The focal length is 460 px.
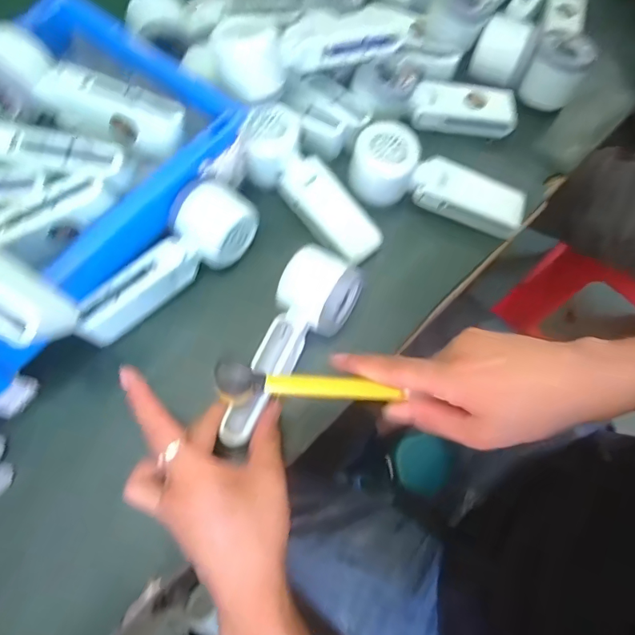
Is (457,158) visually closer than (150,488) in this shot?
No

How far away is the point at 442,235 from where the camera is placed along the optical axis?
0.446 metres

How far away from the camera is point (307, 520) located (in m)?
0.556

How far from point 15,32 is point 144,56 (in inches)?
3.53

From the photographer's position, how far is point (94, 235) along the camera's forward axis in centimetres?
36.0

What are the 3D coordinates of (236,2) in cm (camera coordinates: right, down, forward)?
(-7.7, -30.9, 48.3)

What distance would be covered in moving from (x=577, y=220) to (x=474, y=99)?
32.9cm

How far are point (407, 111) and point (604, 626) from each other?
0.458 metres

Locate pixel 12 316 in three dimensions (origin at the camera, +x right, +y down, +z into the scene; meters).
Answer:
(-0.179, 0.001, 0.285)

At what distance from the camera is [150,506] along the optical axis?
1.067 ft

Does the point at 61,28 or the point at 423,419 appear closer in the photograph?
the point at 423,419

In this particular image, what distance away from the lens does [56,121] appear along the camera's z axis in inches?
15.87

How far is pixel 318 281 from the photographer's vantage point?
1.250ft

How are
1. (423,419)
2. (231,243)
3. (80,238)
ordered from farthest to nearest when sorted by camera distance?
(231,243) > (80,238) > (423,419)

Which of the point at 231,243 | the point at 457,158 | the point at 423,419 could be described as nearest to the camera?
the point at 423,419

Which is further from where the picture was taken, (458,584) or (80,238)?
(458,584)

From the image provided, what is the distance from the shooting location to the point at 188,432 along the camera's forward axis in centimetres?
31.8

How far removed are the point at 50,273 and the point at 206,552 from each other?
0.220 metres

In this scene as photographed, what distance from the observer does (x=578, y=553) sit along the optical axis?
33.5 centimetres

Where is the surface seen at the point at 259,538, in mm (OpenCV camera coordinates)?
(-36, 145, 296)

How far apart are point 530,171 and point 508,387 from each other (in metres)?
0.291

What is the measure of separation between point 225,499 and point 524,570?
0.235 m

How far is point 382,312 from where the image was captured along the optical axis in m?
0.426
